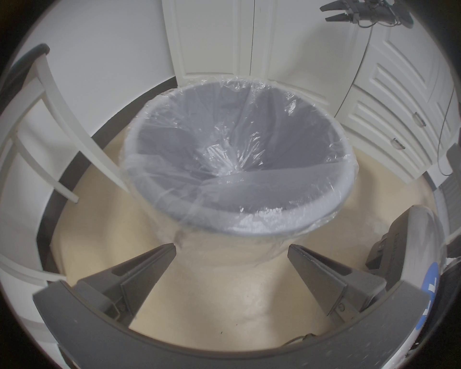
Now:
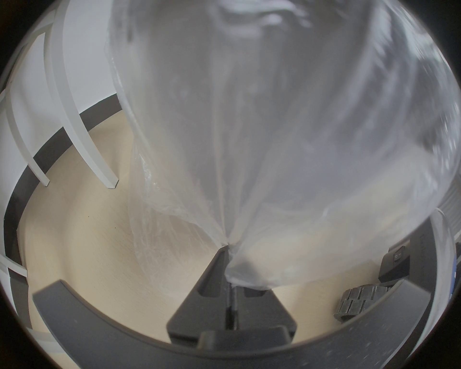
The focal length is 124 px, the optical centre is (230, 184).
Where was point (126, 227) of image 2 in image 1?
[155, 225]
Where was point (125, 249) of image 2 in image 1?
[157, 241]
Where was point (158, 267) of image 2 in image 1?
[181, 251]
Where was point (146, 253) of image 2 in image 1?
[172, 242]
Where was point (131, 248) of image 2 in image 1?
[161, 240]
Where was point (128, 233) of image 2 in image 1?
[158, 230]
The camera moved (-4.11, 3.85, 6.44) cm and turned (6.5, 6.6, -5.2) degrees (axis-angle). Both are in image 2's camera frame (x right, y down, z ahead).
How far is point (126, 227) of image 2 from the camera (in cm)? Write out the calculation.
Match in image 1: (155, 225)
Lens distortion: too large to triangulate
Depth: about 17.4 cm
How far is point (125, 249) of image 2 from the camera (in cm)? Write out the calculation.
Match in image 1: (157, 241)
Lens distortion: too large to triangulate
Depth: about 15.6 cm
